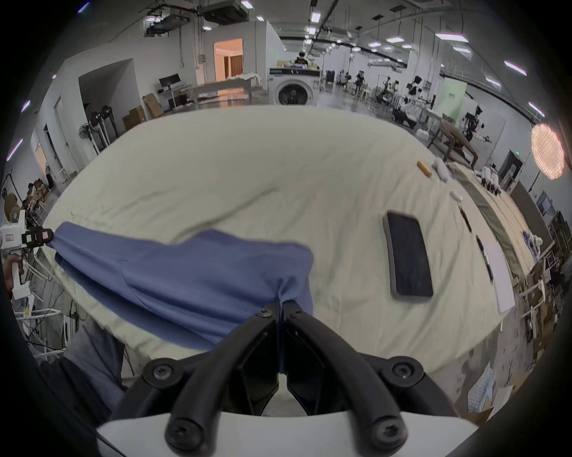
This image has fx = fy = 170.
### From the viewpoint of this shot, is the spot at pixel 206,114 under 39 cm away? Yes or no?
no

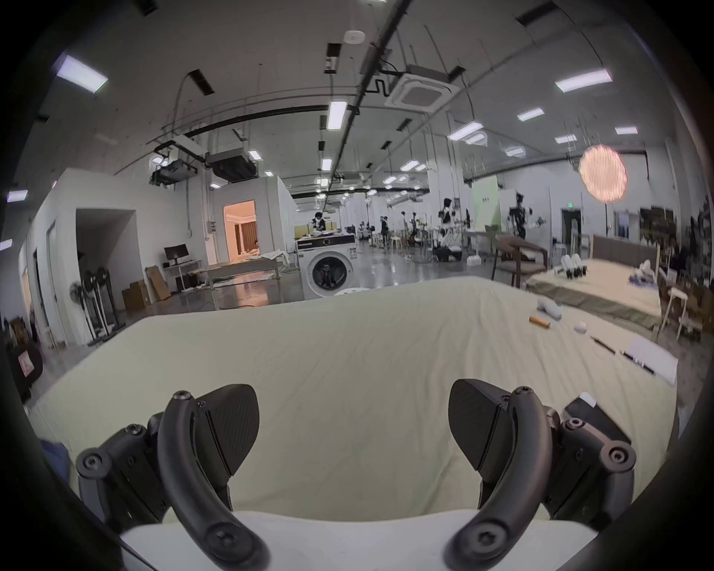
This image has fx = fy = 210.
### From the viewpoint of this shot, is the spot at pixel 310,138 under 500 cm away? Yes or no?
no

